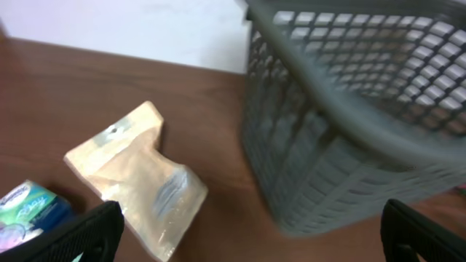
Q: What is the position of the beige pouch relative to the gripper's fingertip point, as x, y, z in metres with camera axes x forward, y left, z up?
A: (0.237, 0.108, -0.049)
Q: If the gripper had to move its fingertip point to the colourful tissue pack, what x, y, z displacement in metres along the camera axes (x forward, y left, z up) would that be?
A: (0.183, 0.237, -0.061)
